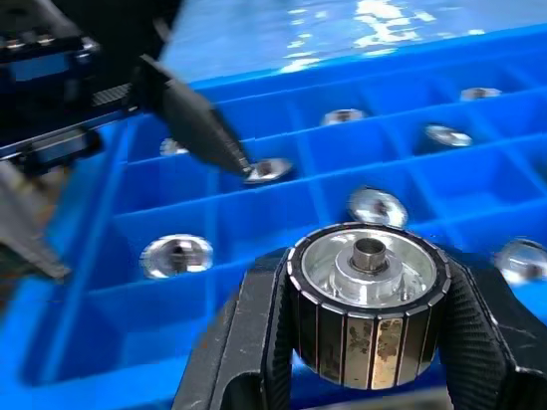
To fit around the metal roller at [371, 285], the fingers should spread 30 mm.
